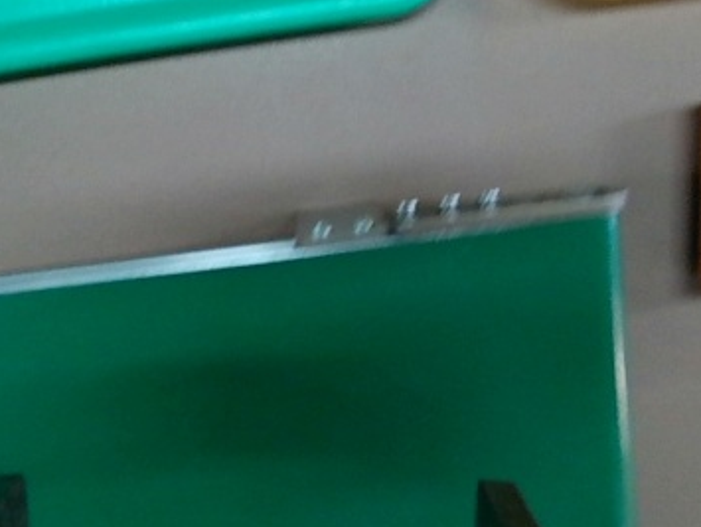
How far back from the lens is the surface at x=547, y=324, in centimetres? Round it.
27cm.

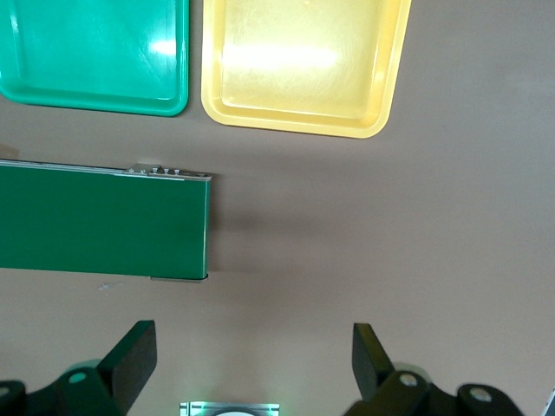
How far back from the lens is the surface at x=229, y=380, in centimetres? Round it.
65cm.

